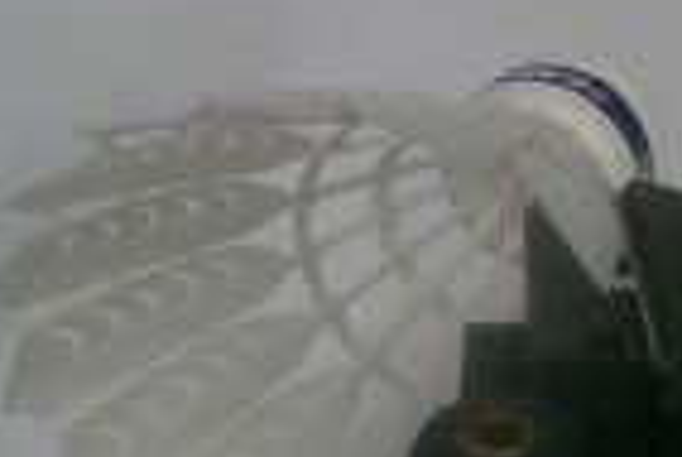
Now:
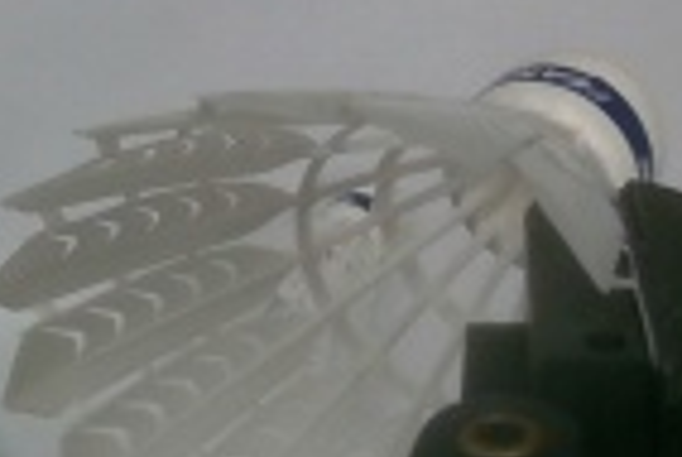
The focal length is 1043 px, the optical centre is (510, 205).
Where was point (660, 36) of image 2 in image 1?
out of view
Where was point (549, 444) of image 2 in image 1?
on the gripper
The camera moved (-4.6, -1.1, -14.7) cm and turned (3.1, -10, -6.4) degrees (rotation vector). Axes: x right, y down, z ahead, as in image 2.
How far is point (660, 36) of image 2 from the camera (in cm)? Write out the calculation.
In image 1: out of view, so can't triangulate
Depth by eye ~ 42.8 cm
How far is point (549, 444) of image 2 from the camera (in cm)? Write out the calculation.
In image 1: it moves with the camera, so can't triangulate
Depth by eye ~ 7.2 cm
